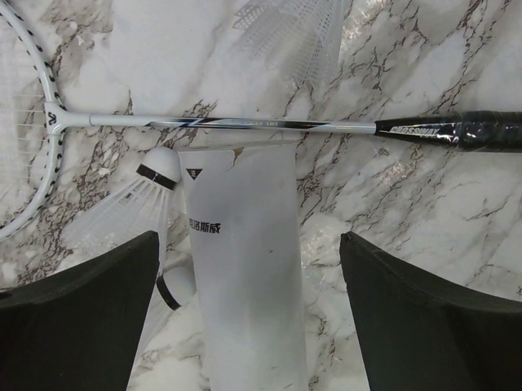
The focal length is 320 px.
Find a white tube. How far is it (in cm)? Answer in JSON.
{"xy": [240, 186], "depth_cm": 15.7}
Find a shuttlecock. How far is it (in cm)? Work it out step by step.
Pixel: (296, 32)
Edges: (236, 44), (340, 44)
Span in the image = 340 − 236 = 104 px
Physical span ≈ 6.7 cm
Depth = focal length × physical span ÷ span in the image = 320 × 6.7 ÷ 104 = 20.6 cm
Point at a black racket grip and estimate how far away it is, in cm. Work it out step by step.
Pixel: (470, 130)
Edges: (448, 146), (449, 114)
Span in the image = √((449 − 448)² + (146 − 114)²) = 32 px
Physical span ≈ 1.9 cm
Depth = focal length × physical span ÷ span in the image = 320 × 1.9 ÷ 32 = 19.0 cm
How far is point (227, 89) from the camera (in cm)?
21.0
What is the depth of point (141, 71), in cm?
21.0
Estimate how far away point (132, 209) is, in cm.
20.4
